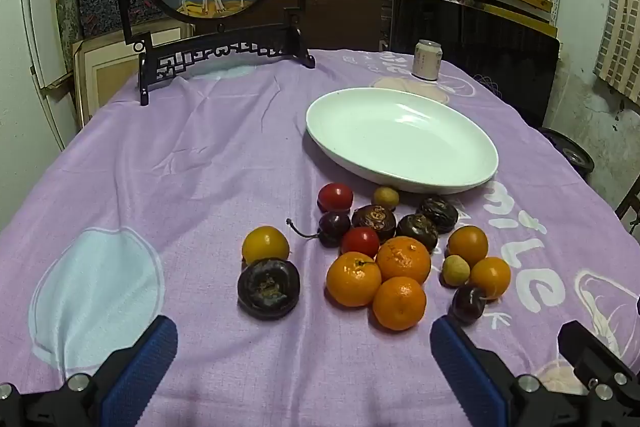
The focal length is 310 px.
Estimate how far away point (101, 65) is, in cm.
108.7
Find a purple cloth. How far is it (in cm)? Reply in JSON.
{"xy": [131, 230], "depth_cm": 27.0}
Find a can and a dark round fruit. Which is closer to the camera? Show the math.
Can: pixel (428, 58), depth ≈ 58.8 cm
Dark round fruit: pixel (270, 282), depth ≈ 21.5 cm
Comparison: 21.5 < 58.8
Closer to the camera: dark round fruit
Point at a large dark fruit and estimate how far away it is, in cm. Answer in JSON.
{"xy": [433, 207], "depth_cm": 28.2}
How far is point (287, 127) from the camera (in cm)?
41.8
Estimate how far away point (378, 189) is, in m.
0.301
